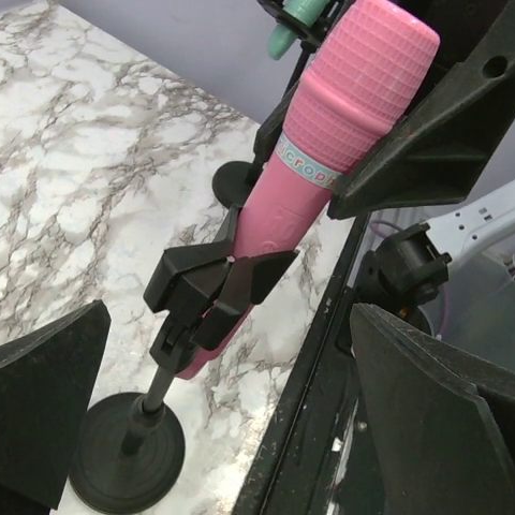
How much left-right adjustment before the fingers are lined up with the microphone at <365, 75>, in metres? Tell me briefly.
The left/right gap between the gripper fingers and the microphone at <365, 75> measures 0.05 m right.
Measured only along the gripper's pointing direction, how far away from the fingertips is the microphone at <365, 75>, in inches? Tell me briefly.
The along-axis distance from the fingertips to the microphone at <365, 75> works out to 3 in.
